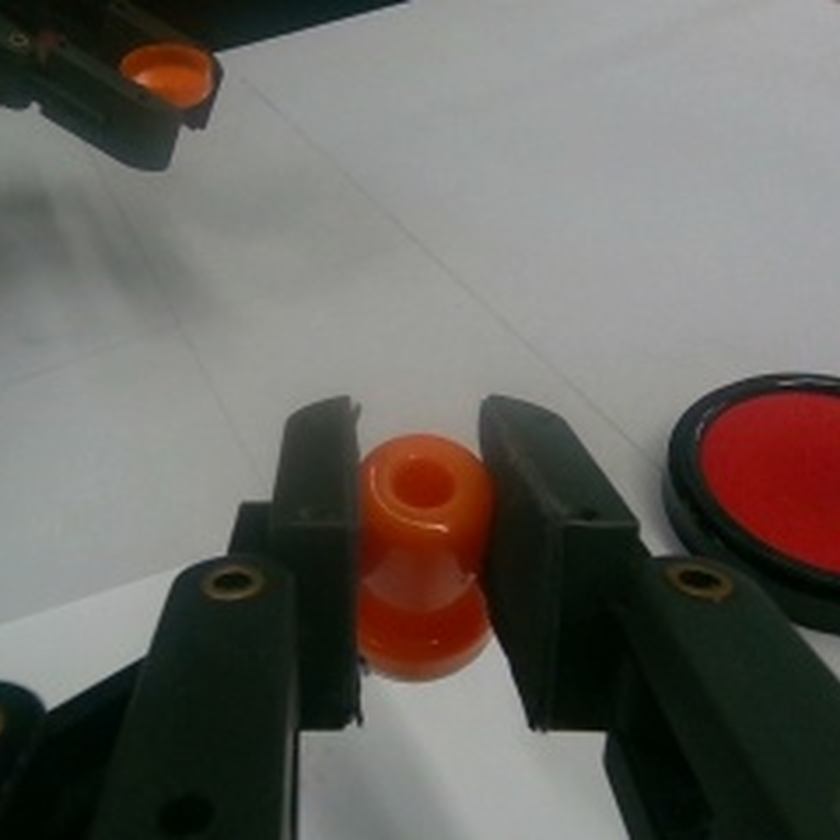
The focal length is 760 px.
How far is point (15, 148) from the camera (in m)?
0.38
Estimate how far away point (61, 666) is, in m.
0.17
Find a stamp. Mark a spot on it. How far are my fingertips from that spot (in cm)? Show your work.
Where the fingertips would meet: pixel (412, 463), depth ≈ 11.2 cm
Stamp: pixel (418, 547), depth ≈ 9.0 cm
Forward = object depth - fingertip depth = 9.0 - 11.2 = -2.2 cm
Right of the fingertips ≈ -0.1 cm
Down from the fingertips ≈ 0.9 cm
Straight-line distance = √(forward² + right² + down²) = √((-2.2)² + (-0.1)² + 0.9²) = 2.4 cm
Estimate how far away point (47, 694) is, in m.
0.17
